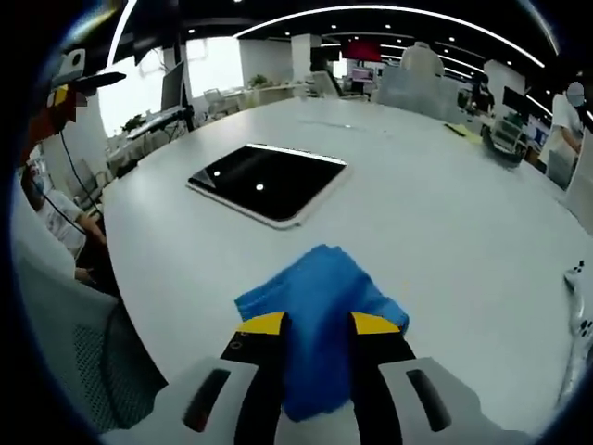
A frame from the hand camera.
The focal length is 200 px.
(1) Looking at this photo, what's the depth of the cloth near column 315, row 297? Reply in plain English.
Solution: Approximately 121 mm.
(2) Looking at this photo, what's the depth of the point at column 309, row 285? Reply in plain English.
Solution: Approximately 129 mm.
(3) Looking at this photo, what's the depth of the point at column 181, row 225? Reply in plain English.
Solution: Approximately 211 mm.
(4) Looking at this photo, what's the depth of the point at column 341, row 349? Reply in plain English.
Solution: Approximately 95 mm.
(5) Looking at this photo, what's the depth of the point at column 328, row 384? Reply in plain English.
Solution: Approximately 81 mm.
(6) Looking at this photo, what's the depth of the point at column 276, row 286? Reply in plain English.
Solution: Approximately 135 mm.
